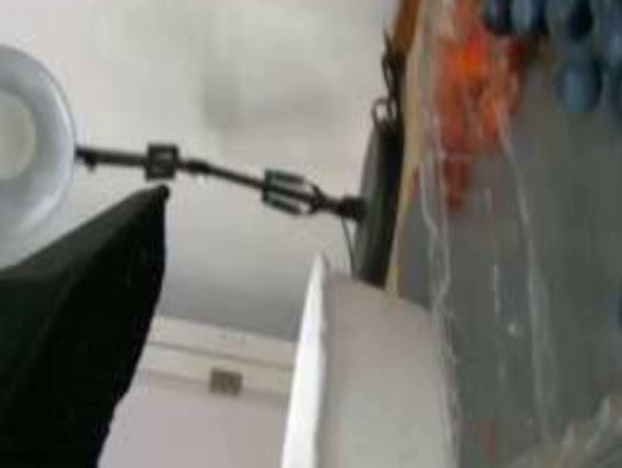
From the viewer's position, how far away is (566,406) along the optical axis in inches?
12.22

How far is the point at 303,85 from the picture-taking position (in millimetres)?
1028

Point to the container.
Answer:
(605, 133)

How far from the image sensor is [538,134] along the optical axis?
38.5cm

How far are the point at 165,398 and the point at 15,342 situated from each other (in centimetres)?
103.7

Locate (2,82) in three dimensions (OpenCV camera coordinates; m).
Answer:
(-0.283, -0.106, 0.760)

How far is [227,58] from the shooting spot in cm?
101.1

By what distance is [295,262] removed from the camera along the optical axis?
1.250 meters

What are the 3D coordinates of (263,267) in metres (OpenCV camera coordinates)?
(-0.071, 0.041, 1.262)

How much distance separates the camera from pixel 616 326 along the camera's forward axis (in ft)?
0.910

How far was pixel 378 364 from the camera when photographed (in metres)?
0.482

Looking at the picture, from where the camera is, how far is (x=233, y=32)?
99.1 centimetres
